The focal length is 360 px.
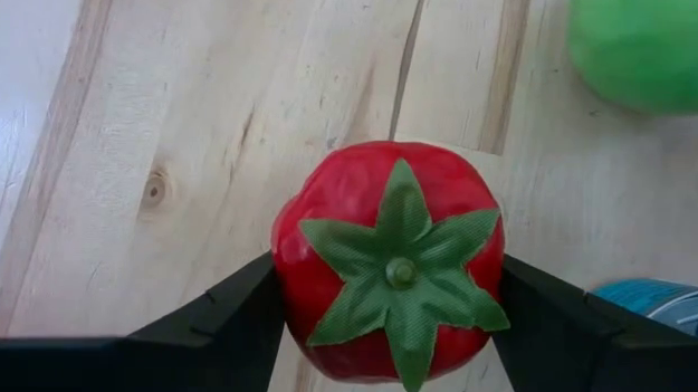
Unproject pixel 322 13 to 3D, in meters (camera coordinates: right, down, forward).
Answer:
(-0.011, -0.073, 0.145)

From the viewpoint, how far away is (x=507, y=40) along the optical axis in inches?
5.75

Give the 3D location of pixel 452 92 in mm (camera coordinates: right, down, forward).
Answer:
(41, -41, 143)

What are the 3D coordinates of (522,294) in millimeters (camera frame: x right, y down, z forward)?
(39, 22, 81)

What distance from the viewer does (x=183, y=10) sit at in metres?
0.143

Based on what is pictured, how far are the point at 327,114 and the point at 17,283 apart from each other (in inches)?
5.09

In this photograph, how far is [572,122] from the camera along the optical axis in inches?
5.65

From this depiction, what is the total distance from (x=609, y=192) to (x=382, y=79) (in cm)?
10.1

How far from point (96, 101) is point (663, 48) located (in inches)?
7.45

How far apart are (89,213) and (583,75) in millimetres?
189

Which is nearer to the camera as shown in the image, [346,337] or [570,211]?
[346,337]

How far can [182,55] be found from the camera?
141mm

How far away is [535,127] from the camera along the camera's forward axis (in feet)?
0.469

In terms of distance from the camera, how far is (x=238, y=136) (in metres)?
0.139

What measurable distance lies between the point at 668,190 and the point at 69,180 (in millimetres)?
233

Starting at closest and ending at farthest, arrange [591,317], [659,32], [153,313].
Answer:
[591,317] → [659,32] → [153,313]

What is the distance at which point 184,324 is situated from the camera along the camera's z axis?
0.061m

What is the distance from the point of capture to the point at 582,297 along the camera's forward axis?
7.3 centimetres

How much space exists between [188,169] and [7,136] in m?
0.069

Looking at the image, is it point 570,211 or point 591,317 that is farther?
point 570,211

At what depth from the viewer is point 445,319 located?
0.248 feet

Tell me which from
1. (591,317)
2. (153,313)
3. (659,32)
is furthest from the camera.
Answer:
(153,313)

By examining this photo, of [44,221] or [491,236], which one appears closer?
[491,236]
